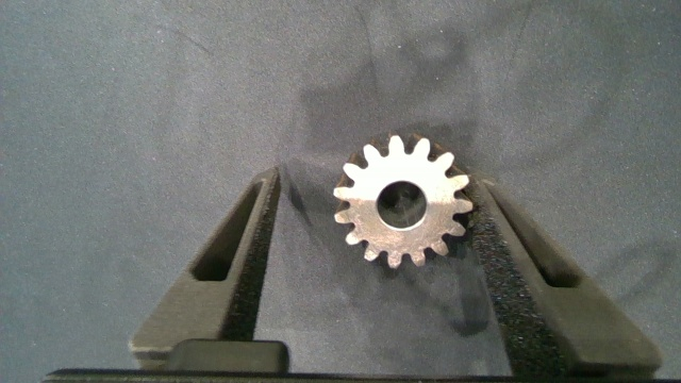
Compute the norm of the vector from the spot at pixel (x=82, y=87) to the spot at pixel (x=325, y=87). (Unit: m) Just about 0.094 meters.
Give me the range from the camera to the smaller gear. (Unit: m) 0.121 meters or so.
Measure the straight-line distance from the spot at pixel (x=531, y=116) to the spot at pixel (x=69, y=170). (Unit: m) The distance is about 0.180 meters.
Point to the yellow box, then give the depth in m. I can't spot any yellow box.
